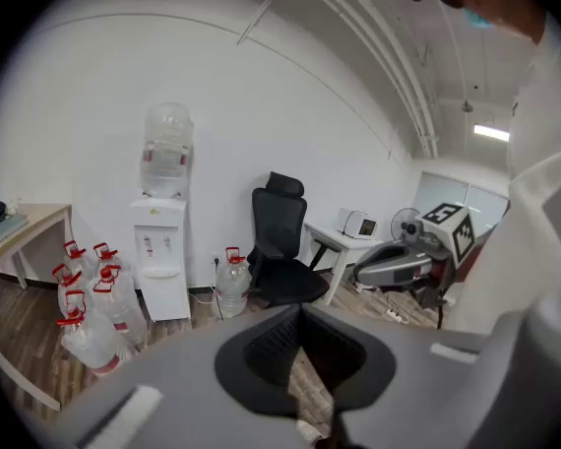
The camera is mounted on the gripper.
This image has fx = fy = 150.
| the single red-capped jug at (234, 284) depth value (millimetres) | 997 |
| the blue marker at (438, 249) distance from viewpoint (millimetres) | not in this picture |
| white counter (x, y) | (338, 241) |
